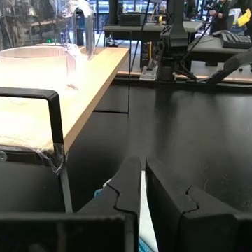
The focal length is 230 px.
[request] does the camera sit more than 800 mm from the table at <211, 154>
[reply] No
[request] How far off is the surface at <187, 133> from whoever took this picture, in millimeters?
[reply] 452 mm
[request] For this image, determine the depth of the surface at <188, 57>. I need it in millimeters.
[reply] 1081 mm
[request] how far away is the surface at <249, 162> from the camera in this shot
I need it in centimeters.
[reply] 37.0 cm
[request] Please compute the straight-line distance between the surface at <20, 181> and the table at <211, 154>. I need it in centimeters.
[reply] 30.7 cm
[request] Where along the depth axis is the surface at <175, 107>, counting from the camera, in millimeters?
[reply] 568 mm
